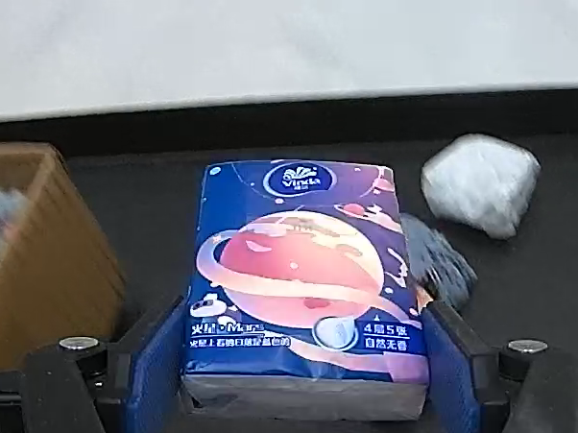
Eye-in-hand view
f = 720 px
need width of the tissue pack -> 41 mm
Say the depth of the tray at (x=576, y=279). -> 266 mm
